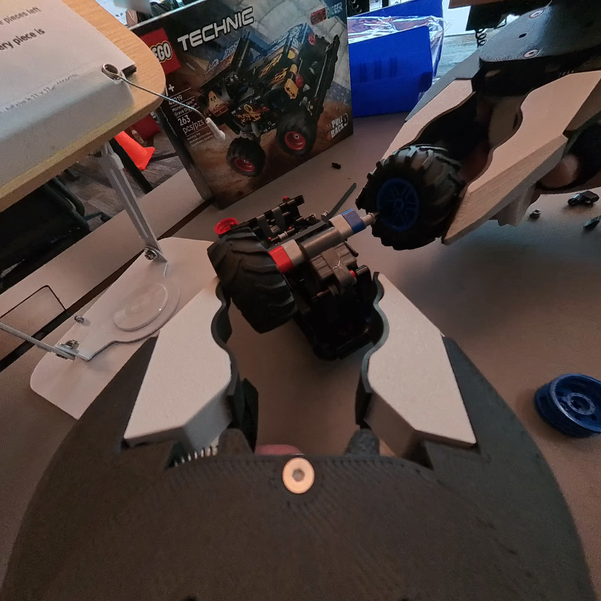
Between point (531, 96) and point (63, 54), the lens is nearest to point (531, 96).
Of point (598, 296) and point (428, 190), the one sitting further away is point (598, 296).
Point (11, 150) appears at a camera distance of 14 centimetres.
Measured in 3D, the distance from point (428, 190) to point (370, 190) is 4 centimetres.
